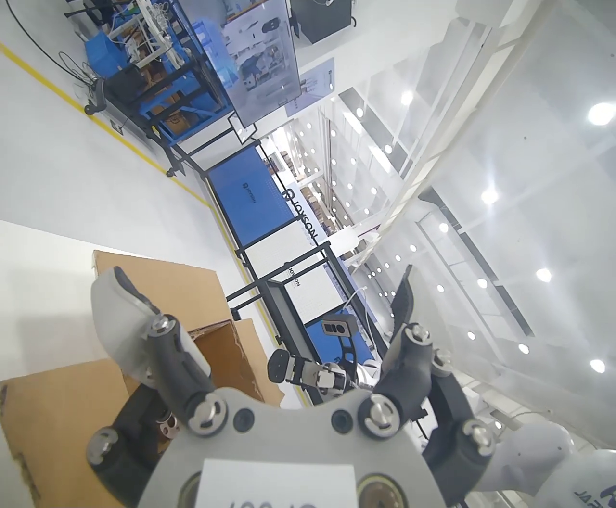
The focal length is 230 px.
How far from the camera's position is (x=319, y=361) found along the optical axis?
127.6cm

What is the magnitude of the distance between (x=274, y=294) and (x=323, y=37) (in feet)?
12.134

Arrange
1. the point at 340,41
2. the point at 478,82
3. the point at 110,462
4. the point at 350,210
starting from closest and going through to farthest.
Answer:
the point at 110,462 < the point at 340,41 < the point at 478,82 < the point at 350,210

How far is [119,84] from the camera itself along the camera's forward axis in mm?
1861

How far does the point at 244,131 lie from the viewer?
116.69 inches

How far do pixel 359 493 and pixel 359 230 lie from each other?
239.34 inches

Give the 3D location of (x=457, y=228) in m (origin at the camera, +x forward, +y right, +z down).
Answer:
(5.210, 3.782, -0.692)

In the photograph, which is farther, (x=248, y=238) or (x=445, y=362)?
(x=248, y=238)

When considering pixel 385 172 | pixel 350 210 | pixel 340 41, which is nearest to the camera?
pixel 340 41

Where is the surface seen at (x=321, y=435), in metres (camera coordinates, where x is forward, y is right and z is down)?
(0.054, 0.007, 0.043)

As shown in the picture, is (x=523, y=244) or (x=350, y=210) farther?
(x=350, y=210)

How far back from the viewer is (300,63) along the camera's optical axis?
2.992m

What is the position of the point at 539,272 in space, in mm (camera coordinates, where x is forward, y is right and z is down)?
(4026, 4593, 269)

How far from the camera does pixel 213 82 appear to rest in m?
2.120

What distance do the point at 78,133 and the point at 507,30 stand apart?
5930 mm

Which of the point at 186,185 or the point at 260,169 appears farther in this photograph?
the point at 260,169

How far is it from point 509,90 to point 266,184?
4.644 metres

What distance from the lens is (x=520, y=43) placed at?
3.416 m

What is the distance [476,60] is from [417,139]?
5.014 feet

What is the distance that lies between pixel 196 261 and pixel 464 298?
6.063 metres

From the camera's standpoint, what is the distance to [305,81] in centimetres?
315.6

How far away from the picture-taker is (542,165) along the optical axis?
3.518 metres

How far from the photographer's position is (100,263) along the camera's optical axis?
0.252 metres
